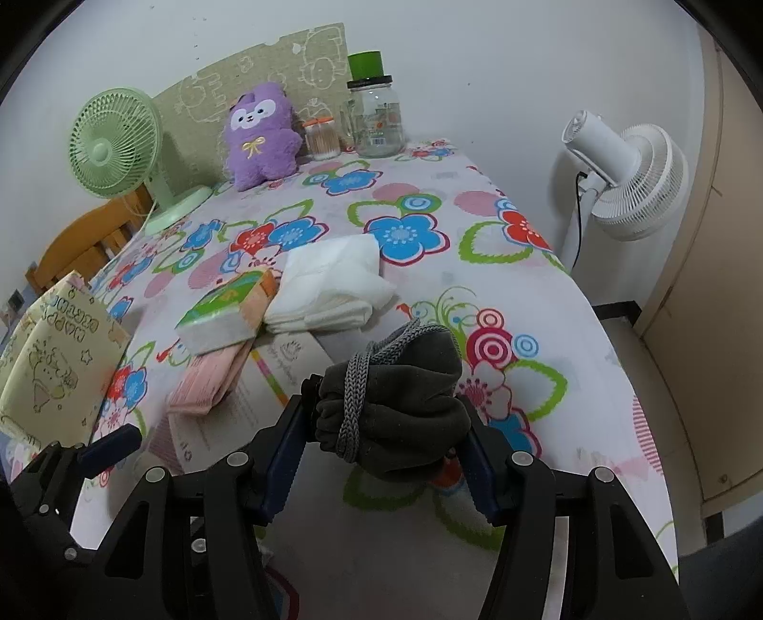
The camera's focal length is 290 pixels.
Question: I need the 3D location of the dark grey drawstring pouch in the camera's coordinate frame (x right, y down, z forward). What is it in centimetres?
Answer: (0.4, 2.9, 9.3)

